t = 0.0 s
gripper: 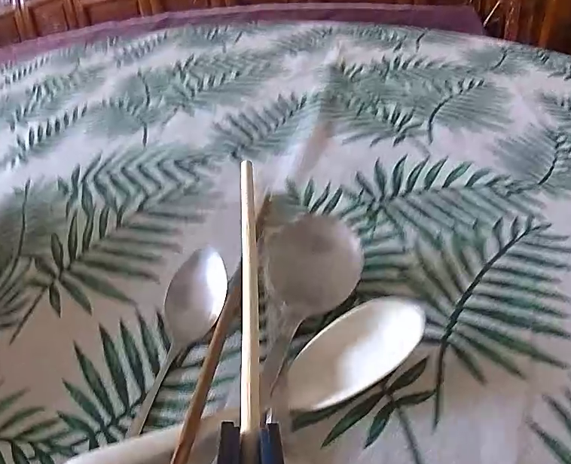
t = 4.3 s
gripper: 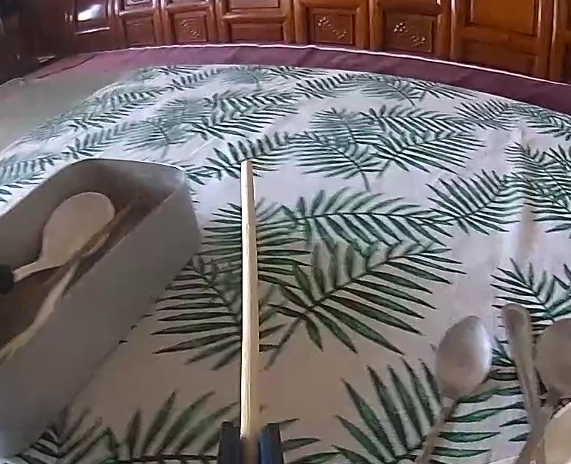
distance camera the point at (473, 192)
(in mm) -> 359
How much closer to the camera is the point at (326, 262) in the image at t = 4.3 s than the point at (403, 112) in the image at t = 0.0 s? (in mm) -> 49
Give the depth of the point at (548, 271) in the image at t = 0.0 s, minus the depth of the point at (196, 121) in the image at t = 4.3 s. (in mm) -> -299
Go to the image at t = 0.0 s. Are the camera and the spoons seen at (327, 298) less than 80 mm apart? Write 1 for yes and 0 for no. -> 0
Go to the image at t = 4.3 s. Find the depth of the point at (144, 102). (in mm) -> 596
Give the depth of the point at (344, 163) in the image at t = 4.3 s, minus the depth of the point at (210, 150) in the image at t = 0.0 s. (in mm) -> 87
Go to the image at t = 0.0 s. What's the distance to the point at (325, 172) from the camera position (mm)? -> 284
